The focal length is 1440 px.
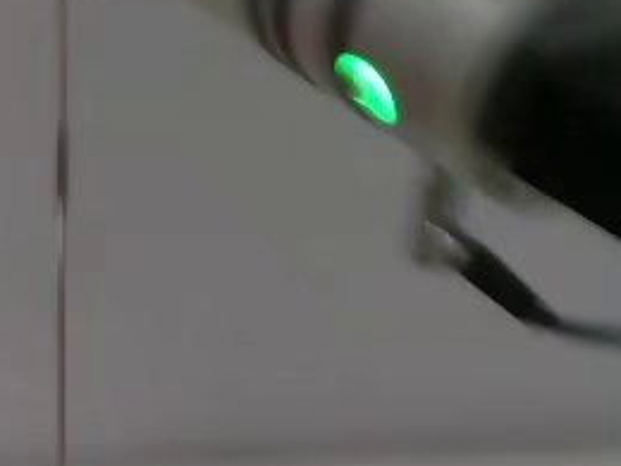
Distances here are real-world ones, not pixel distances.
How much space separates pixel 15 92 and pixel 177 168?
100mm

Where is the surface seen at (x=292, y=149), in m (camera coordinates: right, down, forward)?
(-0.010, -0.046, 0.796)

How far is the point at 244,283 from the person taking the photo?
79.8cm

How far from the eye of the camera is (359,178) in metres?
0.81

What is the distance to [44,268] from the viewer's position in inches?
29.89

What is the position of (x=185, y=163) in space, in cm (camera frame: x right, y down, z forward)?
(-6.7, -3.7, 77.7)

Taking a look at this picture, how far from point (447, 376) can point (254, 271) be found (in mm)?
137

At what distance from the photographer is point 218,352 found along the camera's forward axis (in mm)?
802

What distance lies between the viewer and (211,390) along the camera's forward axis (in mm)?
803

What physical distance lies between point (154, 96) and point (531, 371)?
0.28m

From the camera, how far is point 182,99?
76.9 cm

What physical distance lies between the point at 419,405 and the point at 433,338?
4.0cm

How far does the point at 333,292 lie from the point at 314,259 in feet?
0.07

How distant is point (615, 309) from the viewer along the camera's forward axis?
0.86m

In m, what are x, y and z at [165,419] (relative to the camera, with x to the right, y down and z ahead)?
(-0.079, 0.102, 0.798)

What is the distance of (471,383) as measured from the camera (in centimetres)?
86.1

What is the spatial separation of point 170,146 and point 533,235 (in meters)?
0.22

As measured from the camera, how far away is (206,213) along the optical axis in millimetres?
787
